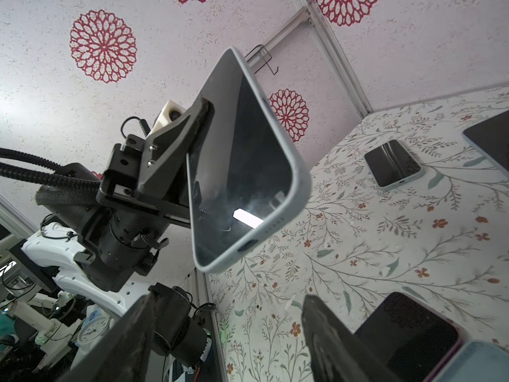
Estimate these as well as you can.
In the frame, the phone case @ (298, 185) relative to the black-faced phone @ (406, 331) is on the left.
toward the phone case @ (298, 185), the camera-relative depth direction for the black-faced phone @ (406, 331): closer
Sliding the phone case @ (298, 185) over to the black-faced phone @ (406, 331) would move it in the image in this vertical direction: down.
